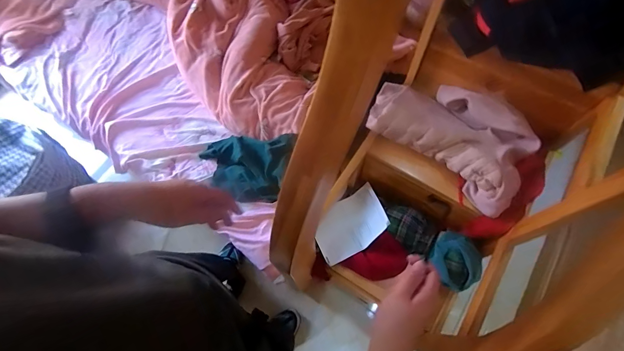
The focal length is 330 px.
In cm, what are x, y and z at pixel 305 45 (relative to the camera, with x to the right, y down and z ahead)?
(-2.4, -50.5, 129.2)

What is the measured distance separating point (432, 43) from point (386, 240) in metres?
0.644

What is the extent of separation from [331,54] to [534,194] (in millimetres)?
800

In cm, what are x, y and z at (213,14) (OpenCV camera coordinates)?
(-39.1, -64.1, 132.1)

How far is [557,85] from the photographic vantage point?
870mm

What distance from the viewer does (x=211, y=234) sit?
4.911 feet

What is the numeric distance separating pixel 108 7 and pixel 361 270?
165.6 centimetres

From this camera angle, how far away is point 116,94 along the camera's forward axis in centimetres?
138.5

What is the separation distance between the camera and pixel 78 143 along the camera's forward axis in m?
2.177

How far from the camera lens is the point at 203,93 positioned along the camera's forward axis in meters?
1.306

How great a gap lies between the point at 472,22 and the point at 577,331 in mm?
737

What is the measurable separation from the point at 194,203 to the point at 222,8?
111.7 centimetres

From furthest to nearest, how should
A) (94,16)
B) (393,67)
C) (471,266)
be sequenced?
(94,16)
(393,67)
(471,266)

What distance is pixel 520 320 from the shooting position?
0.640 m

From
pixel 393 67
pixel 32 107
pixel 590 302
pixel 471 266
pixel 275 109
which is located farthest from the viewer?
pixel 32 107

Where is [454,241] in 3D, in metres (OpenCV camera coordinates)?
(0.460, 0.213, 1.073)

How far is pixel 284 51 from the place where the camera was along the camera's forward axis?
1.276 meters

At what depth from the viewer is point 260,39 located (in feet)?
4.213

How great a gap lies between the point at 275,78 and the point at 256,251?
64.4cm

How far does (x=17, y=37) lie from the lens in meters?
1.456

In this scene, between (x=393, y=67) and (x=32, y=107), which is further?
(x=32, y=107)

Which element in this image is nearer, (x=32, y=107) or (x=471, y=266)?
(x=471, y=266)

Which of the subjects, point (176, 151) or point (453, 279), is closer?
point (453, 279)
